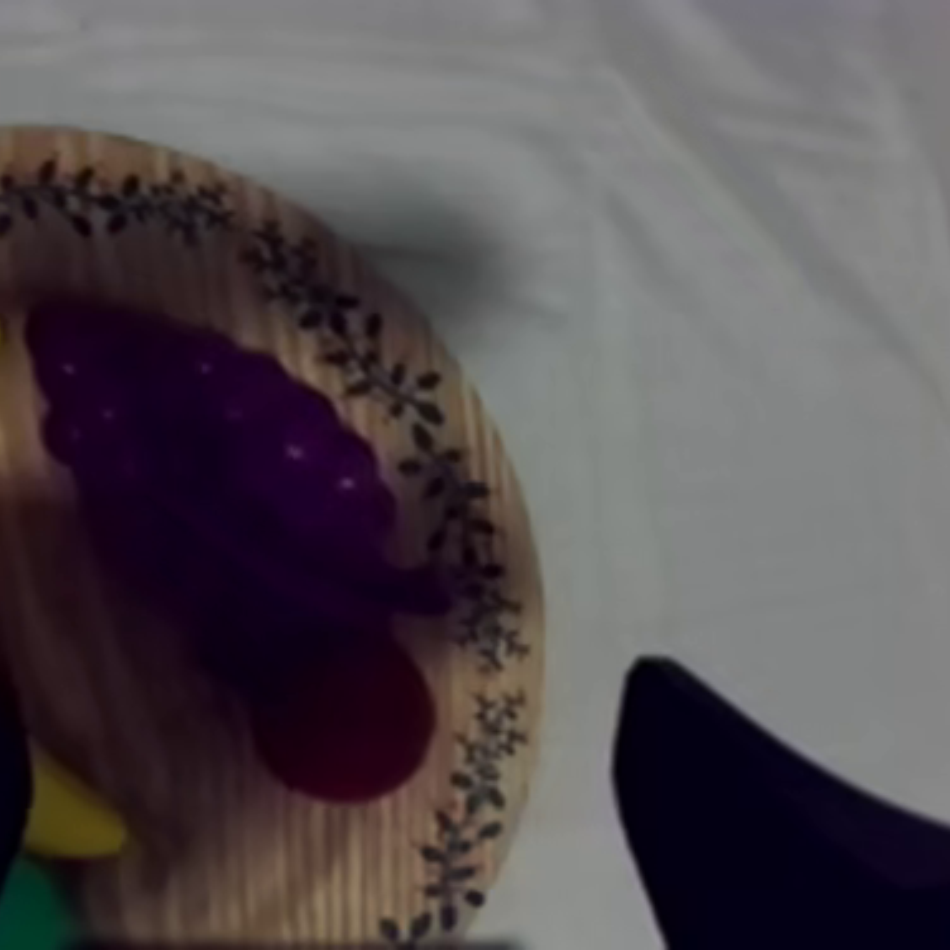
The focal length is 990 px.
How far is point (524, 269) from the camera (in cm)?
29.8
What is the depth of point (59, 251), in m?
0.257
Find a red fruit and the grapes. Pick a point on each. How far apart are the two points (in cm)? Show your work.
Red fruit: at (344, 711), depth ~ 24.7 cm
Grapes: at (203, 483), depth ~ 22.8 cm
Gap in the image plane ~ 6.7 cm
Depth gap = 24.7 - 22.8 = 1.9 cm
Straight-line distance = sqrt(gap in the image plane**2 + depth gap**2) = sqrt(6.7**2 + 1.9**2) = 7.0 cm
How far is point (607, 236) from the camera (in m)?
0.307
